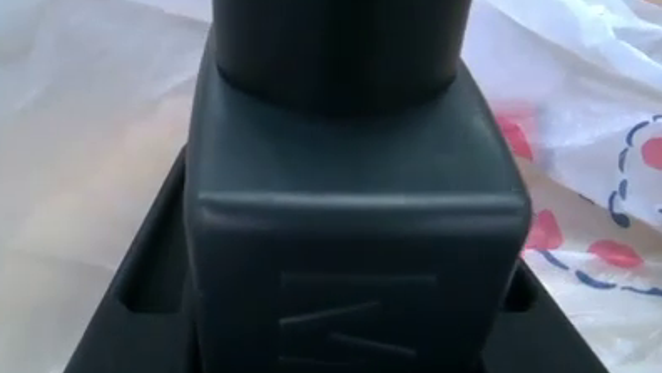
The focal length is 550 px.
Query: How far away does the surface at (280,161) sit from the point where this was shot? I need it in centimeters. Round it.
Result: 6
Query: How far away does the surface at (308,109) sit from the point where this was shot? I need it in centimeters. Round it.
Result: 6
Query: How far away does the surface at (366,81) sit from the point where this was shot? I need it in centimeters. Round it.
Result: 6
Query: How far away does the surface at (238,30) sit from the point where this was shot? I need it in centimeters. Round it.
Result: 6
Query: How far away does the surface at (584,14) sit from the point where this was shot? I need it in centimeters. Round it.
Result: 19
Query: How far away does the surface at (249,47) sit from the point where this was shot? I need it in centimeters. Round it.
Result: 6
